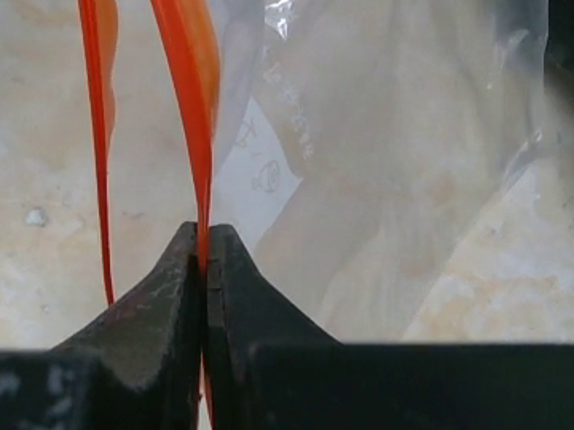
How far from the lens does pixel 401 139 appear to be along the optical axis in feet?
1.041

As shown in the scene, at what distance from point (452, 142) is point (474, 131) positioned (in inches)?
0.59

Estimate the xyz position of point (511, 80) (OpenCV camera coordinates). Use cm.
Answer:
(11.8, -7.2, 33.7)

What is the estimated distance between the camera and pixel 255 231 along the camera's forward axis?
293mm

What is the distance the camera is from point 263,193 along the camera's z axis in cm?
29.6

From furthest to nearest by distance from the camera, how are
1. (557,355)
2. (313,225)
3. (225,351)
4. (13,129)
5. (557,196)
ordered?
(557,196), (313,225), (13,129), (225,351), (557,355)

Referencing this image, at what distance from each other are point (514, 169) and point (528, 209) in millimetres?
22

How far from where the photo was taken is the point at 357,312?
1.001ft

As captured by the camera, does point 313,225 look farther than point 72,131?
Yes

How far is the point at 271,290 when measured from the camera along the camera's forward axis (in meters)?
0.106

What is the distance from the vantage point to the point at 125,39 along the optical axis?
278 mm

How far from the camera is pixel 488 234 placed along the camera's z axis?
1.092 feet

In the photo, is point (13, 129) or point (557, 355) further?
point (13, 129)

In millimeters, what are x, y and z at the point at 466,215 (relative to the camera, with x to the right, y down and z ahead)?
(90, 0, 329)

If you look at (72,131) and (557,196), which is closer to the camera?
(72,131)

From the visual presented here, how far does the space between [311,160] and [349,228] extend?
1.49 inches

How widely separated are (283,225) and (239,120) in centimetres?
5.4

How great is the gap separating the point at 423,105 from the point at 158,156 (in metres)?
0.137

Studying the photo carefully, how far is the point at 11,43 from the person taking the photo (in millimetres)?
261

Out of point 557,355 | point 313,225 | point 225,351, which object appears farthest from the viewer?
point 313,225

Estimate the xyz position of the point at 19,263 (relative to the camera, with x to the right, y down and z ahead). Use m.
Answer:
(-0.113, 0.021, 0.257)

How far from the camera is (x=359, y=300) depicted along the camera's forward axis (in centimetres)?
30.6
